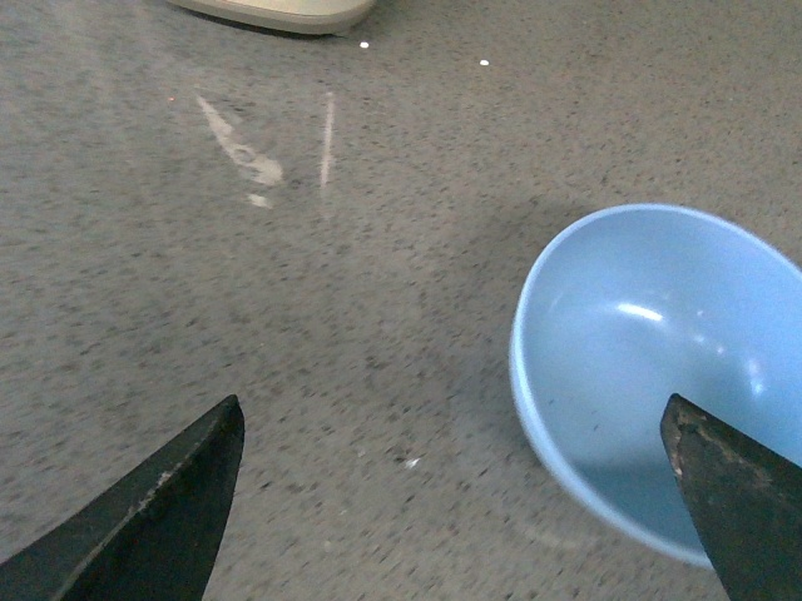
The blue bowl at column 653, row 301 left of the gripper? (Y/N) N
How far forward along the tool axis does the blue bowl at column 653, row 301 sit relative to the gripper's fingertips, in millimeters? 124
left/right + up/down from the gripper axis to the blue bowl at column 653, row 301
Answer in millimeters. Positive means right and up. 109, -43
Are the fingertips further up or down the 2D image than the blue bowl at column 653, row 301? down
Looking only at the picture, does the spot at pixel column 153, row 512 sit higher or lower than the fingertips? lower
